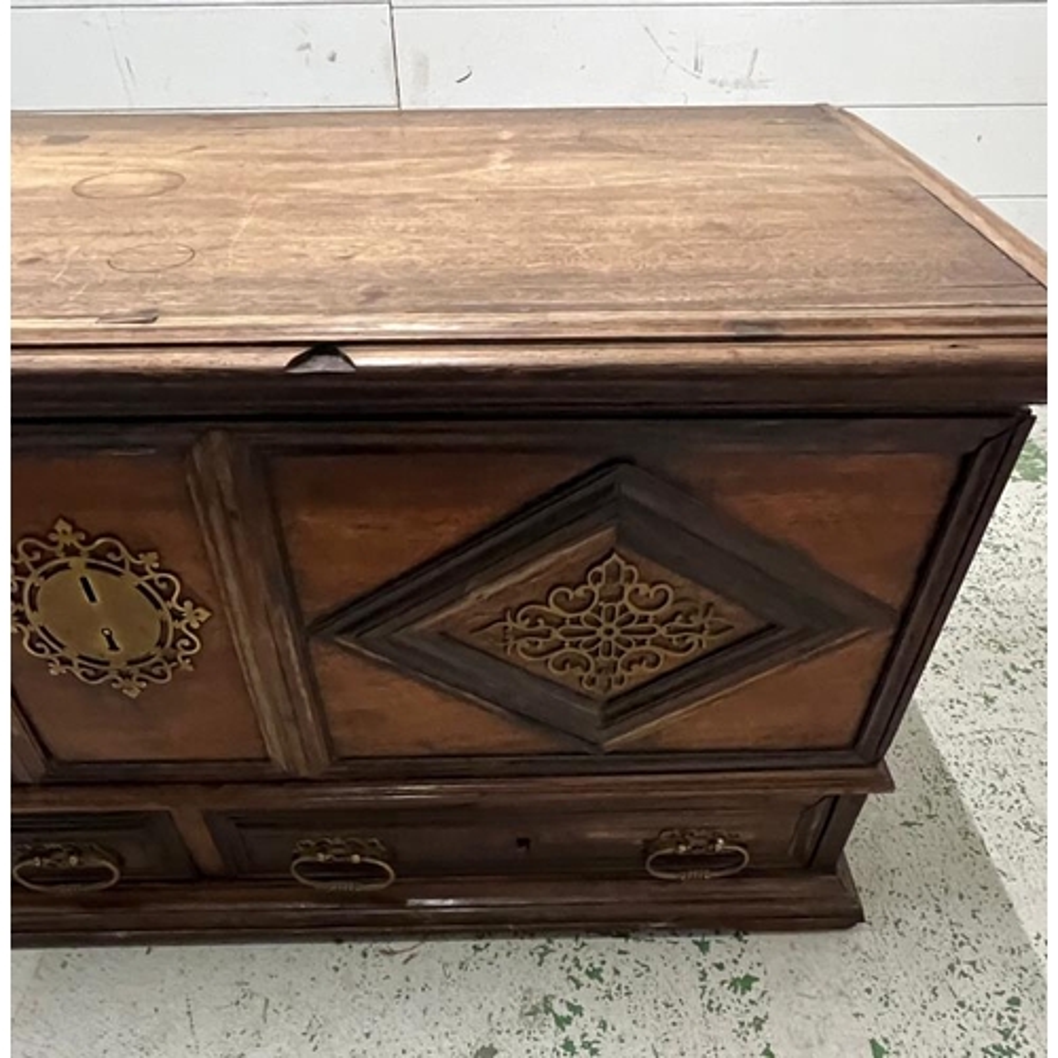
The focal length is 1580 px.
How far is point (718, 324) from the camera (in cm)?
119.7
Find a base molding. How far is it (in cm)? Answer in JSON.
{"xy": [436, 906], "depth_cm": 162.8}
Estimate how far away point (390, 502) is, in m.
1.26
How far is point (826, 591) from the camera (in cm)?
132.3
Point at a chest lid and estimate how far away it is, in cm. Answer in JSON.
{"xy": [496, 233], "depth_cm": 136.6}
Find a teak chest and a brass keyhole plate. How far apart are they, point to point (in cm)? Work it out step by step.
Teak chest: at (479, 506), depth ≈ 126.3 cm
Brass keyhole plate: at (102, 610), depth ≈ 131.6 cm
Difference across the image ≈ 32.7 cm
Depth difference = 131.6 − 126.3 = 5.3 cm
Total distance = √(difference across the image² + depth difference²) = √(32.7² + 5.3²) = 33.1 cm
